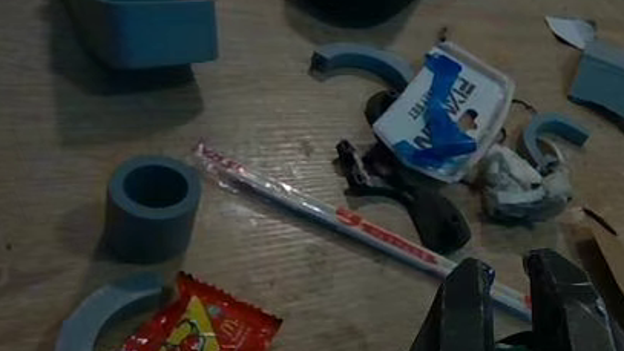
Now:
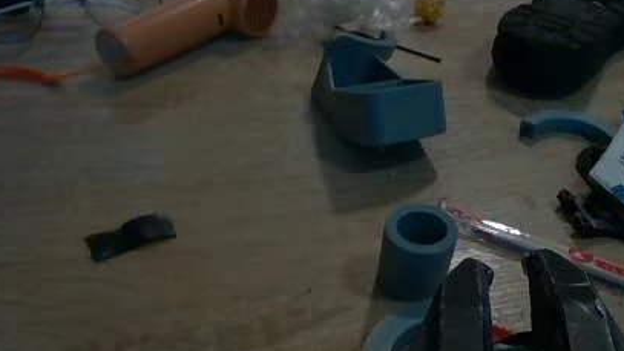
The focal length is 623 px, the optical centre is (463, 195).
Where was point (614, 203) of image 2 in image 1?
[394, 161]
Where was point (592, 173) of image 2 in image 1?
[377, 125]
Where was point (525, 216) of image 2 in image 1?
[296, 166]
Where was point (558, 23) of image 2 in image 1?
out of view
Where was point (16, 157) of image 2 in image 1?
out of view
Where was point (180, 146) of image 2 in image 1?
out of view
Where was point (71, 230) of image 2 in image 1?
out of view
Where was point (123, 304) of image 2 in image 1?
out of view
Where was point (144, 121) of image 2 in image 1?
out of view
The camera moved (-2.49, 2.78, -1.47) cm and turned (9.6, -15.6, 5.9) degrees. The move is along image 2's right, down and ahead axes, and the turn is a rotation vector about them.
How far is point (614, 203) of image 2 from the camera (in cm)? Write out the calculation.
Match in image 1: (394, 161)
Lens distortion: small
Without the rotation = (394, 161) rotated by (-9.6, 15.6, -5.9) degrees = (567, 265)
Disparity in y = 265 − 203 = 62 px
Pixels from centre = 265 − 195 = 70 px
Depth = (focal length × move down − pixels from centre × move ahead) / disparity = (623 × 2.78 − 70 × (-1.47)) / 62 = (1731.94 − (-102.9)) / 62 = 1834.84 / 62 = 29.6 cm
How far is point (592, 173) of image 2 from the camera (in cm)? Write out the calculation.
Match in image 1: (377, 125)
Lens distortion: small
Without the rotation = (377, 125) rotated by (-9.6, 15.6, -5.9) degrees = (546, 231)
Disparity in y = 231 − 173 = 58 px
Pixels from centre = 231 − 195 = 36 px
Depth = (focal length × move down − pixels from centre × move ahead) / disparity = (623 × 2.78 − 36 × (-1.47)) / 58 = (1731.94 − (-52.92)) / 58 = 1784.86 / 58 = 30.8 cm
